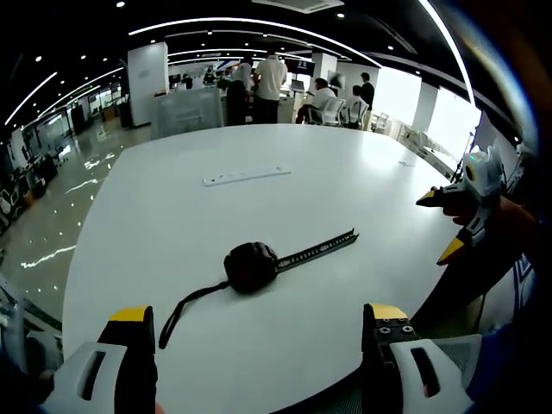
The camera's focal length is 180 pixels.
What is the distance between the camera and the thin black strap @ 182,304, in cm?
I'd estimate 27.1 centimetres.
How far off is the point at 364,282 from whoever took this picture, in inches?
I'd estimate 12.4 inches.
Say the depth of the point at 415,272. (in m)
Maybe 0.324 metres.
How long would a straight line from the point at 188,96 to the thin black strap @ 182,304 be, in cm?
About 114.4 centimetres, straight-line.
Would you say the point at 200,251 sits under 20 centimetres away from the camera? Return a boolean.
false
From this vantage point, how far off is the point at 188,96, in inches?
Looks like 34.7 inches.
